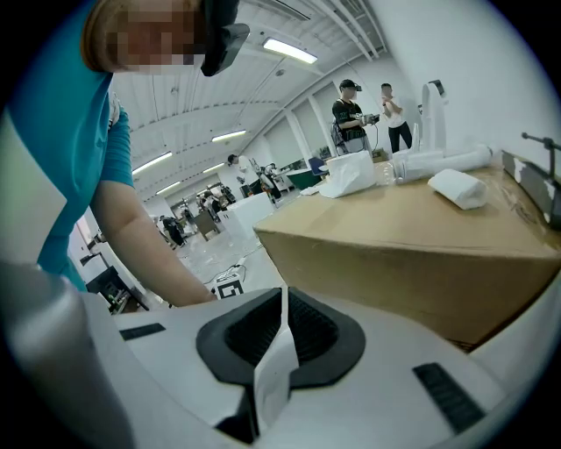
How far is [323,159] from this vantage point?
12.468 feet

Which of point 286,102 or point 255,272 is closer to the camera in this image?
point 255,272

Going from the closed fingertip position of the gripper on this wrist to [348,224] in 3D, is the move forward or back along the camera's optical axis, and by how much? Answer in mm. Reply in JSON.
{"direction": "forward", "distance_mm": 101}

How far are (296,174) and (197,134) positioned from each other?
122.54 inches

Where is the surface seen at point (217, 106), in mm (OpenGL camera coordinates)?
(-1499, 2718, -2292)

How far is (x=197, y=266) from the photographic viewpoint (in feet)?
6.632

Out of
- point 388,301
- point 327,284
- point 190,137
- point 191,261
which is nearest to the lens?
point 388,301

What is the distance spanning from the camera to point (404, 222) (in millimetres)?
148

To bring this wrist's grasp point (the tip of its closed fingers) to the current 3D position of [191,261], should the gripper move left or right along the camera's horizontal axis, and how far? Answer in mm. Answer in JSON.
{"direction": "left", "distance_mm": 1845}

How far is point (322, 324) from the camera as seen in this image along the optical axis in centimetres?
6.3

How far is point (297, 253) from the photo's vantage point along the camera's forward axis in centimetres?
28.3

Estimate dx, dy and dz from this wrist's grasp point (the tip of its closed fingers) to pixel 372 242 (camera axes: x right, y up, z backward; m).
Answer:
(0.117, 0.030, -0.037)

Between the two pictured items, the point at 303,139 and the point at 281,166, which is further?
the point at 281,166

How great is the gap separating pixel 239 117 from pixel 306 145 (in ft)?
7.174

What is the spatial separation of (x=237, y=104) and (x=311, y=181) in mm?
2827

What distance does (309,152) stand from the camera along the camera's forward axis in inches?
156.18

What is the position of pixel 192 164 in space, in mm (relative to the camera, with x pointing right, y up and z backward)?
(-3435, 2270, -4241)

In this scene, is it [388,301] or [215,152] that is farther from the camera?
[215,152]

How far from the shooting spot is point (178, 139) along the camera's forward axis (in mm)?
2625

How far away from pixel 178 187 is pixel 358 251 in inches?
234.30

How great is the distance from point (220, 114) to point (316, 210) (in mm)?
3705

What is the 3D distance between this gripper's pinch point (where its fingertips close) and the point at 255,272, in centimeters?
128.3

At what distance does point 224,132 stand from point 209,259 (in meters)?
3.845

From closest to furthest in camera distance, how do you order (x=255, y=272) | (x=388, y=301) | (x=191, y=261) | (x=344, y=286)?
(x=388, y=301)
(x=344, y=286)
(x=255, y=272)
(x=191, y=261)

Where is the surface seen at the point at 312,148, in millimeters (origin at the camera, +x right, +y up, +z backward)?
(958, 2424, -3884)

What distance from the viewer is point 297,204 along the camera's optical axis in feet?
1.398

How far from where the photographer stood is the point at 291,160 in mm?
4450
